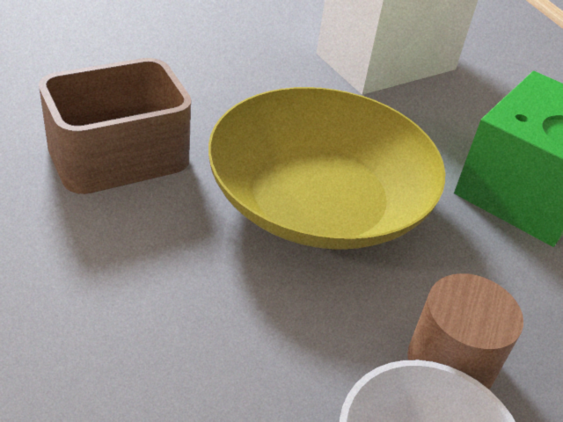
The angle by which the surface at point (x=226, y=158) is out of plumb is 46°.
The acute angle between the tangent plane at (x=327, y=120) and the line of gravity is 48°.
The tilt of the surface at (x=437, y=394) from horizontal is 59°.
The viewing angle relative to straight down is 47°.
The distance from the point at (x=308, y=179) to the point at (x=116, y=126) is 12 cm.
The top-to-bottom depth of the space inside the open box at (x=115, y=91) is 4 cm.
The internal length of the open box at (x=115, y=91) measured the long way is 7 cm.
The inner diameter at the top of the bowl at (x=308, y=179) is 14 cm.
